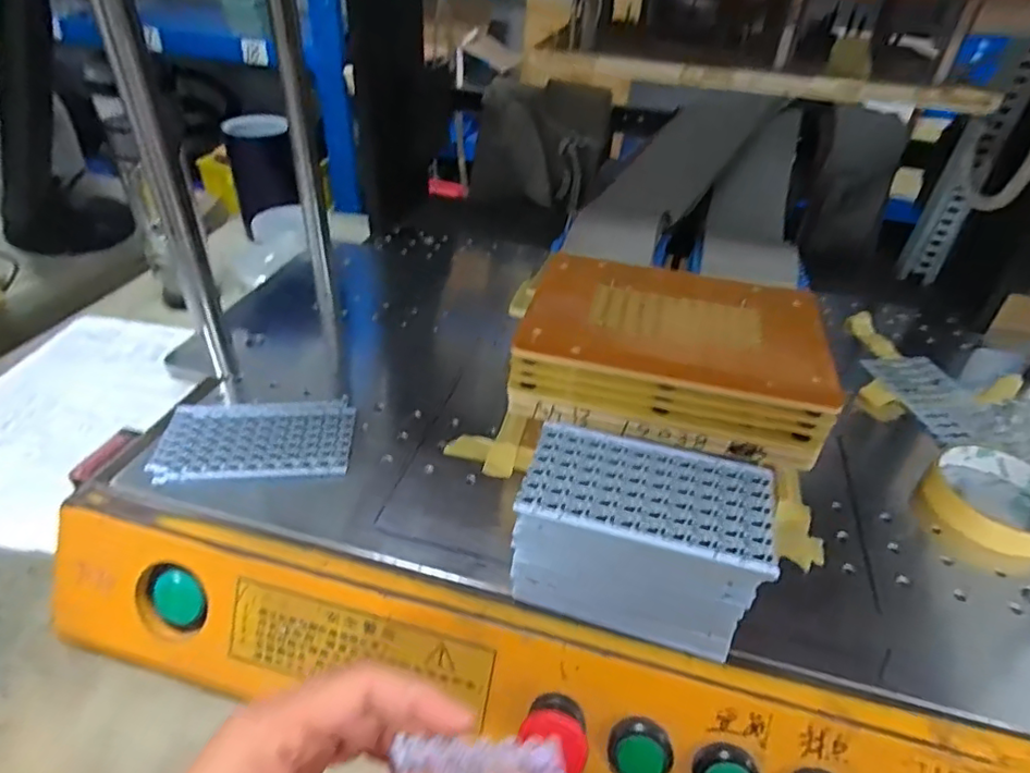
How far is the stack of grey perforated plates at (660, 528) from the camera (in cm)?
32.2
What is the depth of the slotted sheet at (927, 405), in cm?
50.2
